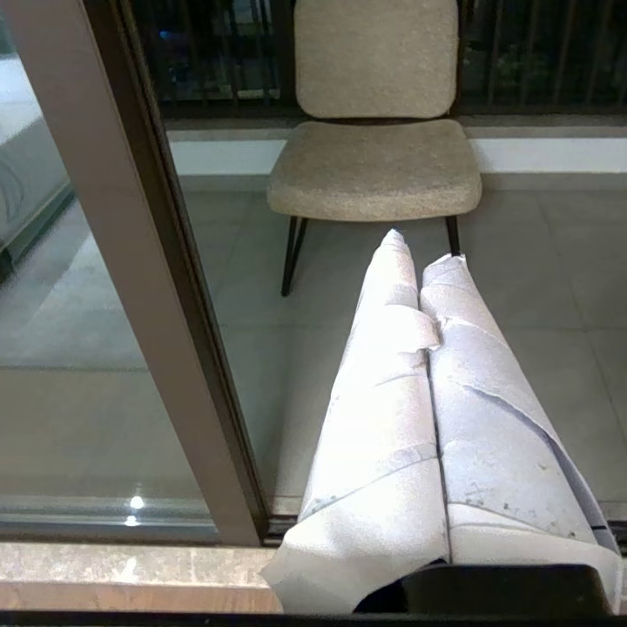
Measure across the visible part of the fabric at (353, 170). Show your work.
Physical size ≈ 60.9 cm
Edge pixels: (271, 172), (478, 169)
Apparent size = √((478 − 271)² + (172 − 169)²) = 207 px
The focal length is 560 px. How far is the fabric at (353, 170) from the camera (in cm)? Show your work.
Distance from the camera = focal length × physical size / apparent size = 560 × 60.9 / 207 = 164.8 cm
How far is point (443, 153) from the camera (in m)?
1.74
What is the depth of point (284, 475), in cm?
140.2
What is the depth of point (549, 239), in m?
2.03
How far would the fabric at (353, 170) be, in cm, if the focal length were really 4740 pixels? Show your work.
Distance from the camera = focal length × physical size / apparent size = 4740 × 60.9 / 207 = 1394.5 cm
